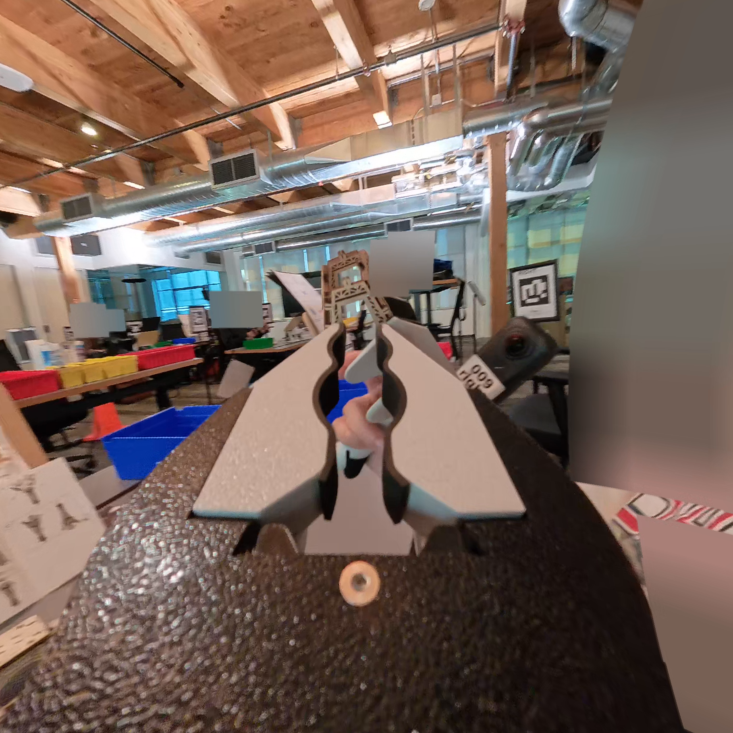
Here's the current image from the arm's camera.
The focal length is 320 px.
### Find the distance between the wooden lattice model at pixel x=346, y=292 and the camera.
approximately 15.5 centimeters

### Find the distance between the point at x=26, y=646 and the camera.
approximately 30.8 centimeters

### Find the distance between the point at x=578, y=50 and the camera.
approximately 288.1 centimeters

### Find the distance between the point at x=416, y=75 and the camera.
approximately 342.7 centimeters

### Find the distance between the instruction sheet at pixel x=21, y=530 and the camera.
approximately 42.6 centimeters

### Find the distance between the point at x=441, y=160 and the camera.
approximately 371.3 centimeters

